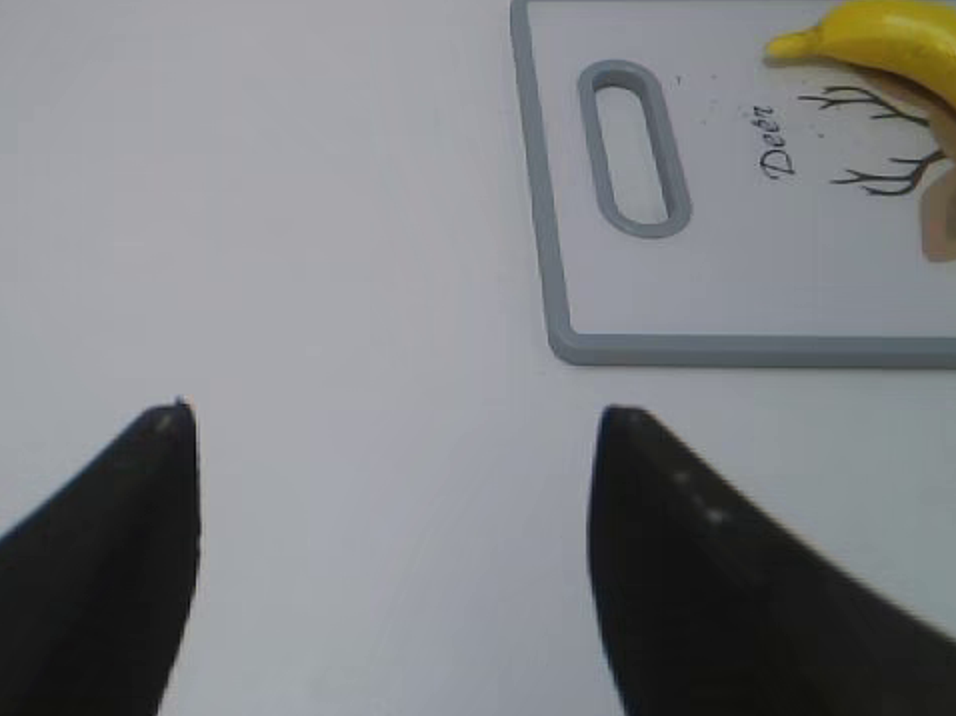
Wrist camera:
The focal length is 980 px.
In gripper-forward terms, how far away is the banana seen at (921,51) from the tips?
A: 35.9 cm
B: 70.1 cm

A: 35.9 cm

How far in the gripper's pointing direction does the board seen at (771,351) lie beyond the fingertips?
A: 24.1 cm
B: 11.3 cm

A: 24.1 cm

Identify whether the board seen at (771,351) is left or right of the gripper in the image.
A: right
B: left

A: right

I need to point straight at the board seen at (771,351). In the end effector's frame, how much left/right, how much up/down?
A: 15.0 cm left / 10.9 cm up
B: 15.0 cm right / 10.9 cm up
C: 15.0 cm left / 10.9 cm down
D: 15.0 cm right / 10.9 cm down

D: 15.0 cm right / 10.9 cm down

